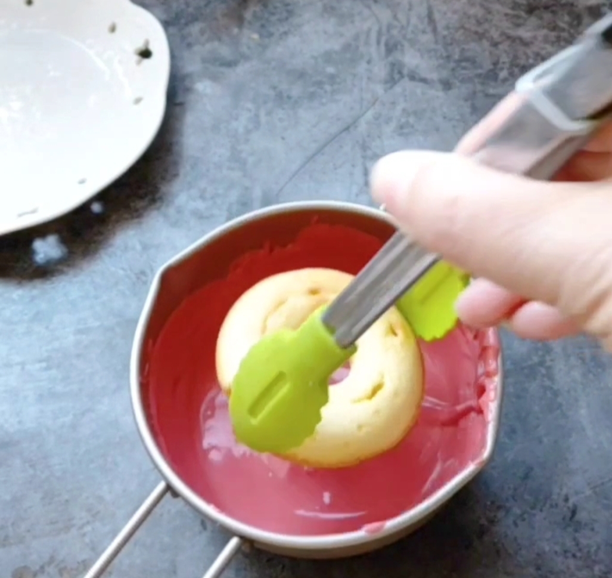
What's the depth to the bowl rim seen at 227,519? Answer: Roughly 42.2 cm from the viewpoint.
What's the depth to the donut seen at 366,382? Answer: Roughly 48.1 cm from the viewpoint.
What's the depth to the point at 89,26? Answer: Roughly 60.9 cm from the viewpoint.
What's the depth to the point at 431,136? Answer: Roughly 57.8 cm from the viewpoint.
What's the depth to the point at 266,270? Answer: Roughly 52.8 cm from the viewpoint.
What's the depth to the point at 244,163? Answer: Roughly 57.3 cm from the viewpoint.
